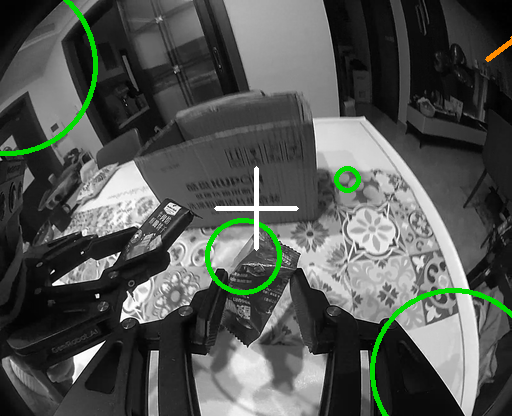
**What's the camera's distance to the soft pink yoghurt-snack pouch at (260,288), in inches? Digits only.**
4.4

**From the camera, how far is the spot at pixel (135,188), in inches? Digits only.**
20.2

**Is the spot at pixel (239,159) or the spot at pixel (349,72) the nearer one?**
spot at pixel (239,159)

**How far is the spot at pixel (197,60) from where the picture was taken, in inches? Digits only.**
40.3

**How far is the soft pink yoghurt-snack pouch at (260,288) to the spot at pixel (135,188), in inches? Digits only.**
22.3

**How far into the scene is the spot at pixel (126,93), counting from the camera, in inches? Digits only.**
81.4

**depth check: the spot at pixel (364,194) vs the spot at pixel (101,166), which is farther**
spot at pixel (101,166)

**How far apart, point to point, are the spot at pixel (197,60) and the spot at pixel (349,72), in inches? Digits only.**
108.3

